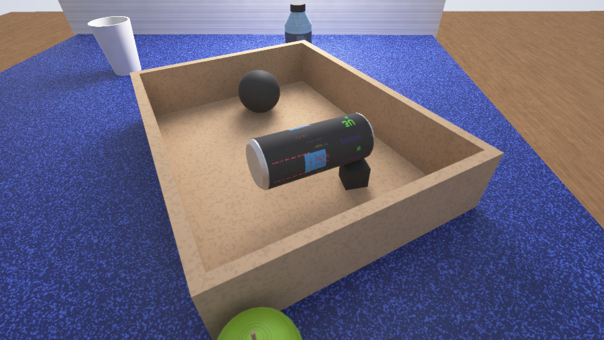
Query: whether the cup @ <116, 43> is farther from the viewer than the cube @ <354, 175>
Return a boolean.
Result: True
Query: Work out how far the can @ <309, 150> is from the camera's viewpoint. (Unit: inches) Reply in plain English.
Result: 11.8 inches from the camera.
Query: At what distance from the camera does the point at <373, 315> appear? (Unit: inches) Reply in plain English.
Result: 9.9 inches or so.
Query: Please estimate how far the cup @ <116, 43> lies from the can @ <309, 150>. (Unit: inches) Reply in plain English.
Result: approx 20.5 inches
Query: From the camera's point of view, is the ball @ <259, 91> or the point at <132, 53> farther away? Reply in plain English.
Result: That would be the point at <132, 53>.
Query: I need to know if the point at <106, 330> is closer than 7 inches to the camera. Return a boolean.
Result: False
Query: Could you figure out which of the point at <533, 92> and the point at <345, 96> is farther away? Reply in plain English.
Result: That would be the point at <533, 92>.
Query: Tell me the distance between the cube @ <354, 175> and the ball @ <259, 91>. (Unit: inches) Reply in plain English.
Result: Roughly 8.2 inches.
